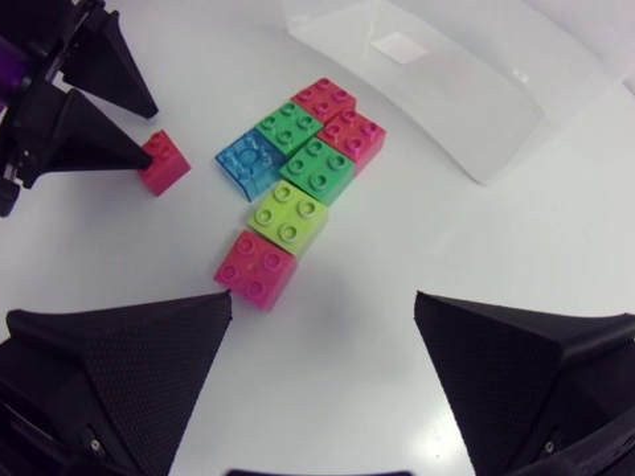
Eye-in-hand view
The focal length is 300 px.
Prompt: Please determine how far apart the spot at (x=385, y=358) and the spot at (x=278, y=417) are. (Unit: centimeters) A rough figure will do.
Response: 7

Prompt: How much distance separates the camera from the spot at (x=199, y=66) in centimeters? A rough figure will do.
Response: 23

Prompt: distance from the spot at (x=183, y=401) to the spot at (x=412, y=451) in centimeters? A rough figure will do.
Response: 13

